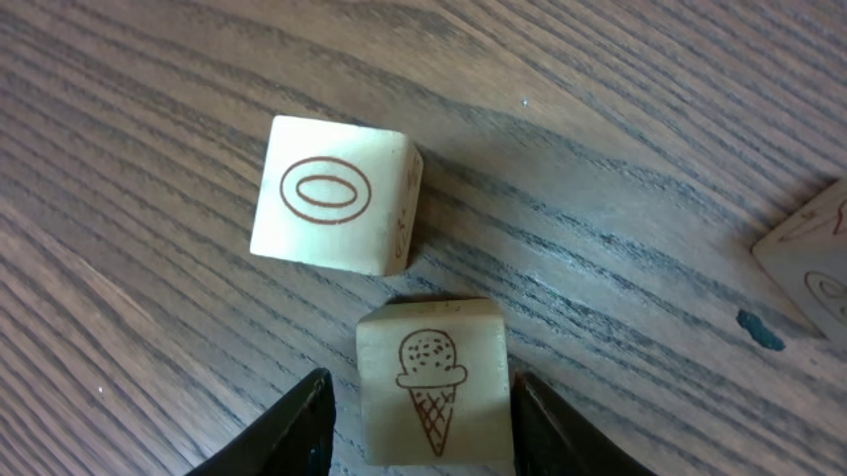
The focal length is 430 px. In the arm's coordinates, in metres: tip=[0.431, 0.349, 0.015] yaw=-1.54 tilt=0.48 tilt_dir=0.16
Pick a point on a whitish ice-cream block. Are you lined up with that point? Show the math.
Whitish ice-cream block: pixel (430, 344)
Going straight down, the gripper lands at: (419, 393)
Error right in the picture ≈ 0.002 m
Error up in the picture ≈ 0.013 m
Picture right, in the arm's axes = (cos(yaw), sin(yaw)) = (cos(-1.54), sin(-1.54)) = (0.031, -1.000)
Picture up, in the arm's axes = (-sin(yaw), cos(yaw)) = (1.000, 0.031)
Move = error right × picture right + error up × picture up = 0.002 × (0.031, -1.000) + 0.013 × (1.000, 0.031) = (0.013, -0.002) m
New position = tip + move = (0.431, 0.349) + (0.013, -0.002) = (0.444, 0.347) m
Distance to move = √(0.013² + (-0.002)²) = 0.013 m
Lined up (within 0.02 m)? 0.013 < 0.02, so yes
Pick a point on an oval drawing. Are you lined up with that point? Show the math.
Oval drawing: pixel (324, 210)
Going straight down, the gripper lands at: (419, 393)
Error right in the picture ≈ -0.019 m
Error up in the picture ≈ 0.040 m
Picture right, in the arm's axes = (cos(yaw), sin(yaw)) = (cos(-1.54), sin(-1.54)) = (0.031, -1.000)
Picture up, in the arm's axes = (-sin(yaw), cos(yaw)) = (1.000, 0.031)
Move = error right × picture right + error up × picture up = -0.019 × (0.031, -1.000) + 0.040 × (1.000, 0.031) = (0.039, 0.020) m
New position = tip + move = (0.431, 0.349) + (0.039, 0.020) = (0.470, 0.369) m
Distance to move = √(0.039² + 0.020²) = 0.044 m
Lined up (within 0.02 m)? 0.044 ≥ 0.02, so no
